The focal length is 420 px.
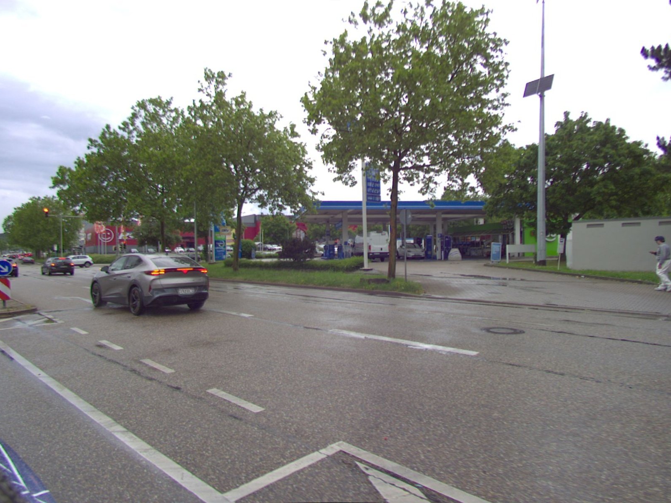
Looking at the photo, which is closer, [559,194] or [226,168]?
[226,168]

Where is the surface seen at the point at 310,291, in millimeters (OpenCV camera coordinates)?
(-1133, 1744, 18965)

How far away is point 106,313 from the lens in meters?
11.8

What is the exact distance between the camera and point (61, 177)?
30.5 meters

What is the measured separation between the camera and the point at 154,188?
31872 mm

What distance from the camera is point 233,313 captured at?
11059 mm

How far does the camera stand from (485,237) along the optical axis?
45.2 m

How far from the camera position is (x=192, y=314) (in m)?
11.1

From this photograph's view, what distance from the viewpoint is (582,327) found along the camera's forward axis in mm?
8410

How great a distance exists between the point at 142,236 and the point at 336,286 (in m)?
58.5

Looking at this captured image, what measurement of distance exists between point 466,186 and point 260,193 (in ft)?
41.4

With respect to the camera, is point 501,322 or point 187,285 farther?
point 187,285

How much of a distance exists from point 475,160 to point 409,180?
3.02m

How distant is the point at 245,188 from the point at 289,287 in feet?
28.3

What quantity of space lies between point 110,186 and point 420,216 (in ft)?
93.7

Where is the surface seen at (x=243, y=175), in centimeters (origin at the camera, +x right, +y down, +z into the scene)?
(-641, -510, 2904)

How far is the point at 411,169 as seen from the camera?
59.6 ft

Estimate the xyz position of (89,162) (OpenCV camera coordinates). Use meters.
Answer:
(-17.94, -6.29, 30.61)

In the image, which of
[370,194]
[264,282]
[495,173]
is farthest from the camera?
[370,194]

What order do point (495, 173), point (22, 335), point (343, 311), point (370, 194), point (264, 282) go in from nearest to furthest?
point (22, 335)
point (343, 311)
point (495, 173)
point (264, 282)
point (370, 194)

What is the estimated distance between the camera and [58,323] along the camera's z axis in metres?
9.83

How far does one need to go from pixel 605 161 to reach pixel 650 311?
62.9 feet

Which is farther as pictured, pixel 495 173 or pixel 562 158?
pixel 562 158
